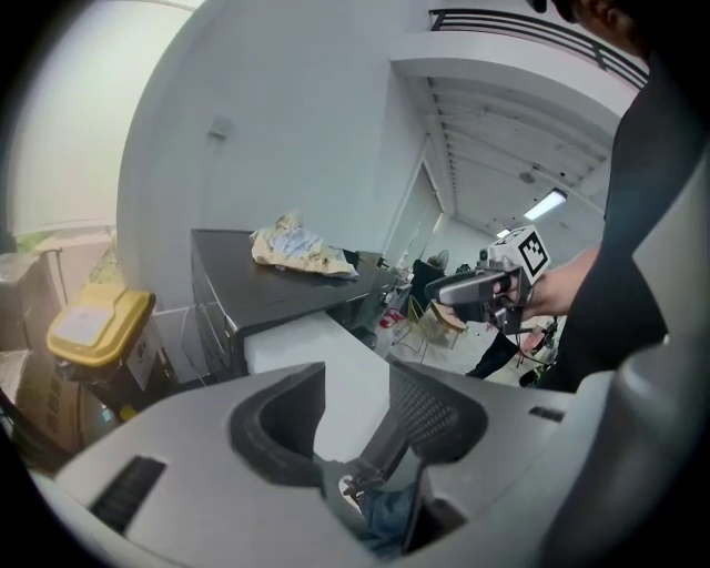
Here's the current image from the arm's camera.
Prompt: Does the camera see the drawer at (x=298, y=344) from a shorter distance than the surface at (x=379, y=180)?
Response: yes

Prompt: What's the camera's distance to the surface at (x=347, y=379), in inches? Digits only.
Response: 9.2

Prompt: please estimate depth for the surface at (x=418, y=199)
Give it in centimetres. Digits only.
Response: 290.3

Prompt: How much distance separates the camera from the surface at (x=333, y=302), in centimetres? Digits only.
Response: 32.9

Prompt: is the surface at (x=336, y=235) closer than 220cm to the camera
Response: yes

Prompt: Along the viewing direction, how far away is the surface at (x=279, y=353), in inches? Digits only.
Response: 8.9

